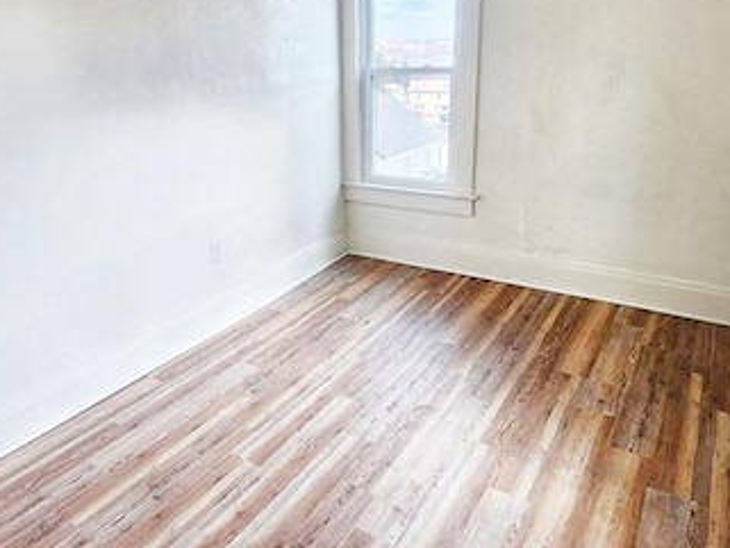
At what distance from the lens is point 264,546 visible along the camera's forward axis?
1885 millimetres

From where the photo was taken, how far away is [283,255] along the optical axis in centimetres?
364

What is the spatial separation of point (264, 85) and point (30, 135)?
1434mm

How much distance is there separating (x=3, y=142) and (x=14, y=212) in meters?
0.27

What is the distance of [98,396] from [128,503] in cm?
69

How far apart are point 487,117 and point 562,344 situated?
1385 millimetres

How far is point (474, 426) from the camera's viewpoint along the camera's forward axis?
2475 mm

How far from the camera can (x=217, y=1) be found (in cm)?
275

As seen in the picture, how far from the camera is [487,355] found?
298 centimetres

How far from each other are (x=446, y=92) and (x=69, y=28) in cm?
228

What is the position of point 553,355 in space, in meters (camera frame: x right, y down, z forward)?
(0.88, 0.37, 3.00)

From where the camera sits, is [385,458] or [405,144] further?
[405,144]

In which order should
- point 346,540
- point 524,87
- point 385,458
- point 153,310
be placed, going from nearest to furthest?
1. point 346,540
2. point 385,458
3. point 153,310
4. point 524,87

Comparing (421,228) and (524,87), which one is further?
(421,228)

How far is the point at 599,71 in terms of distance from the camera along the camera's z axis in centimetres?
318

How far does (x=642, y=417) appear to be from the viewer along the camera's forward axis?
8.35 ft

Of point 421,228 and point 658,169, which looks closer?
point 658,169

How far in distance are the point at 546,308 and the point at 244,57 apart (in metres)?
2.19

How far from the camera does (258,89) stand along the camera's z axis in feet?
10.3

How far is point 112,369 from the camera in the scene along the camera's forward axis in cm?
260

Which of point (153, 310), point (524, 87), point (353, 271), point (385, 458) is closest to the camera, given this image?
point (385, 458)

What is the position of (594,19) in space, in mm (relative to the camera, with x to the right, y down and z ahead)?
(1175, -1344, 3103)

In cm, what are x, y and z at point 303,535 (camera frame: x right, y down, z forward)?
(-21, 82, 193)
